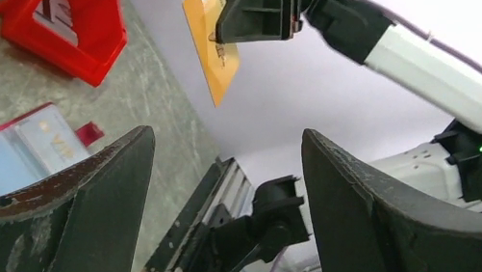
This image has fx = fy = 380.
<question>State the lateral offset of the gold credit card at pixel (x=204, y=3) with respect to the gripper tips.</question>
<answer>Left 19 mm.</answer>
